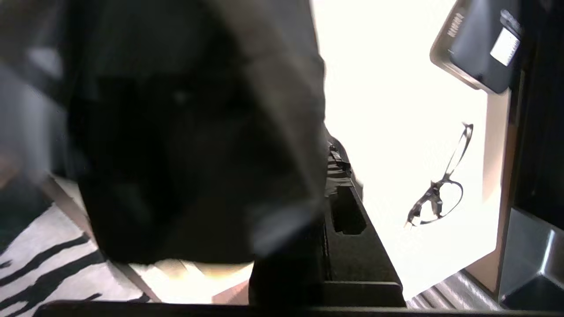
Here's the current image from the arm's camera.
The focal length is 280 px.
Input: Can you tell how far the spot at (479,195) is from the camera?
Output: The depth is 445 millimeters.
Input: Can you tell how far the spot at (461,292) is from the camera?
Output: The depth is 667 millimeters.
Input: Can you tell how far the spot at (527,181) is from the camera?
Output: The depth is 508 millimeters.
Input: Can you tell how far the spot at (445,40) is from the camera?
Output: The depth is 284 millimeters.
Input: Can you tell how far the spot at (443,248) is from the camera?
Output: The depth is 467 millimeters.
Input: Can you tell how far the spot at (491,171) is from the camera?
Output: The depth is 433 millimeters.
